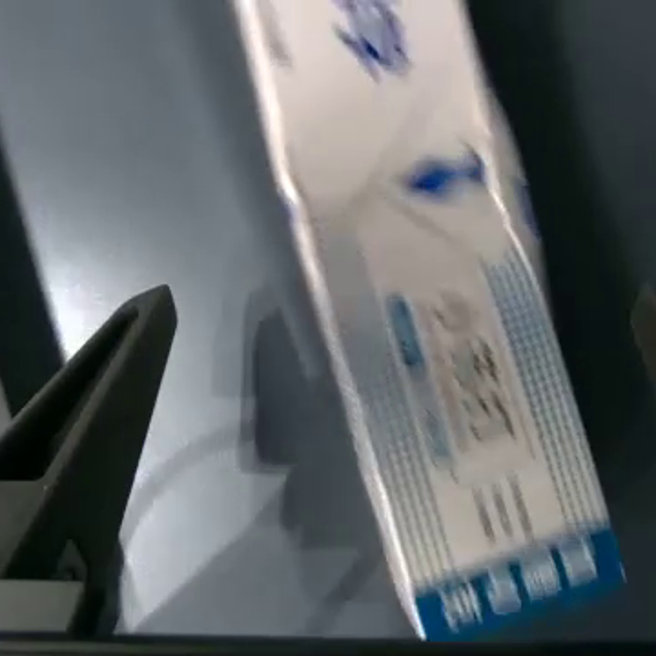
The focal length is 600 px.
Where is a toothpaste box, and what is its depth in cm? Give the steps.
Location: (396, 164)
Edge pixels: (322, 327), (539, 263)
Span in the image = √((539 - 322)² + (327 - 263)²) = 226 px
Real span ≈ 5.9 cm
Distance = focal length × real span / span in the image = 600 × 5.9 / 226 = 15.7 cm
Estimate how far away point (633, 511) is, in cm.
19.6
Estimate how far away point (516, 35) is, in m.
0.196
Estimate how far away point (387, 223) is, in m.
0.148
